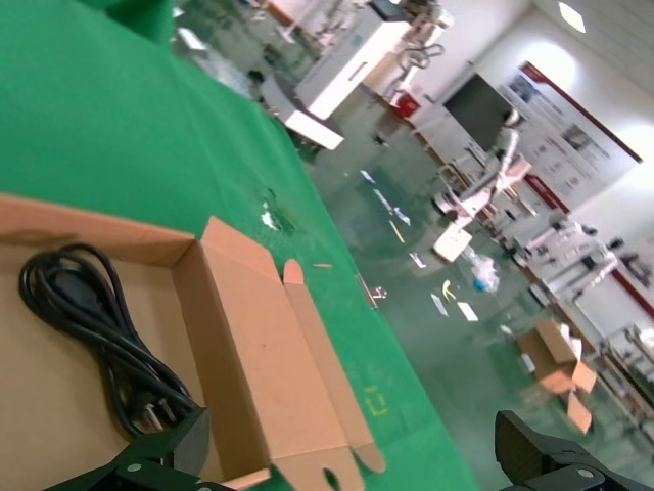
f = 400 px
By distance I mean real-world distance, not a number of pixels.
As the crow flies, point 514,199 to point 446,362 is 4.89 metres.
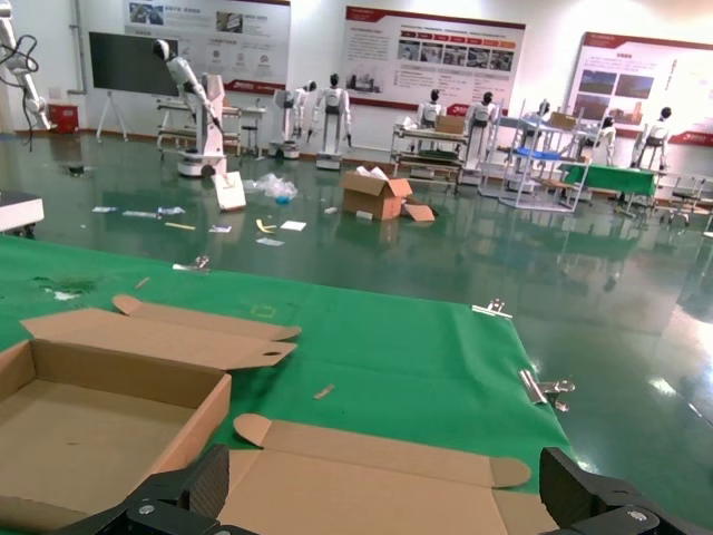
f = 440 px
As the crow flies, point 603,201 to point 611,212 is 0.81 metres.
